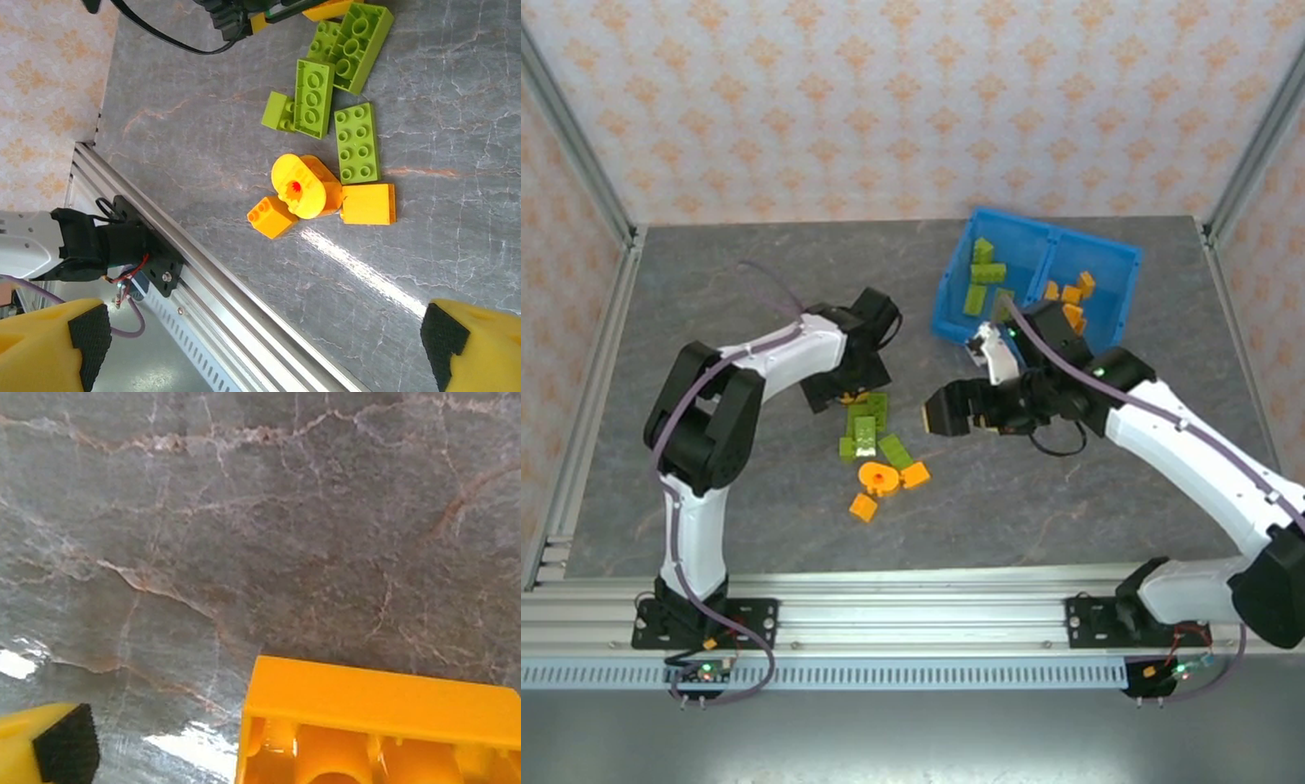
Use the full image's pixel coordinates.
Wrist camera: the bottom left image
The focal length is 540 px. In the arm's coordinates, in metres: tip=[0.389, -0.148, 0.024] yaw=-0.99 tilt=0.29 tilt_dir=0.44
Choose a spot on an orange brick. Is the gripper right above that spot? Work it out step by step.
Orange brick: at (393, 743)
Spot straight below the gripper: (317, 731)
Offset right in the picture ≈ 0.012 m
Offset up in the picture ≈ 0.000 m
Picture right, in the arm's axes = (cos(yaw), sin(yaw)) = (cos(-0.99), sin(-0.99)) = (0.549, -0.836)
Picture up, in the arm's axes = (-sin(yaw), cos(yaw)) = (0.836, 0.549)
Move = offset right × picture right + offset up × picture up = 0.012 × (0.549, -0.836) + 0.000 × (0.836, 0.549) = (0.007, -0.010) m
Target = tip + move = (0.389, -0.148) + (0.007, -0.010) = (0.396, -0.158) m
Distance to move = √(0.007² + (-0.010)²) = 0.012 m
Lined up (within 0.02 m)? 0.012 < 0.02, so yes
